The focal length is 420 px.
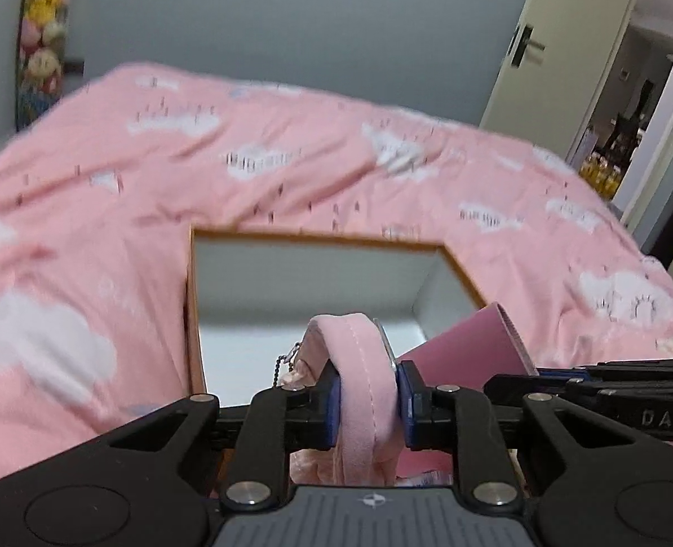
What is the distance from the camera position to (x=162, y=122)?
2.676 feet

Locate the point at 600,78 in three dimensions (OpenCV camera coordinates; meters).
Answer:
(1.651, -1.252, 2.078)

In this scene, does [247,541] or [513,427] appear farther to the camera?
[513,427]

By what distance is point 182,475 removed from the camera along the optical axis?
0.223ft

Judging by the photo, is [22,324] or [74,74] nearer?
[22,324]

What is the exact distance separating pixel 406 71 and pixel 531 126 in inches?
33.72

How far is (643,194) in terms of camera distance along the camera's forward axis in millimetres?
2631

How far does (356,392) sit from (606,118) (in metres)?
5.14

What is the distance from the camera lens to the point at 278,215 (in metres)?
0.63

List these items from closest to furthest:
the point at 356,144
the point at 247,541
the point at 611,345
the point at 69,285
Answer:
the point at 247,541 < the point at 69,285 < the point at 611,345 < the point at 356,144

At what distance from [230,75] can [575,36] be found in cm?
197.4

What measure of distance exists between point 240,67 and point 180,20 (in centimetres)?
42.3

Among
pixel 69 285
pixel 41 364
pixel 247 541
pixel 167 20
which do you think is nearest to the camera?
pixel 247 541

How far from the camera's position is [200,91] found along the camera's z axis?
43.67 inches

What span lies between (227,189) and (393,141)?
0.48 metres

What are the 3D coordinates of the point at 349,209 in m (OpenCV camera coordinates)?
(0.022, -0.109, 0.713)

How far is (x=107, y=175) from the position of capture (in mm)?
526

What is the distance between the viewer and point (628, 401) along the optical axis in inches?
5.27

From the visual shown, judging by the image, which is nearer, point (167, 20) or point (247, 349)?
point (247, 349)

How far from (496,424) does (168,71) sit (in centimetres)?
144.2

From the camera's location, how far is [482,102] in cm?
219.9

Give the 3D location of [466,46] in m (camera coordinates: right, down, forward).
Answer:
(0.696, -1.255, 1.994)

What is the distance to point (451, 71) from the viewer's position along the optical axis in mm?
2075
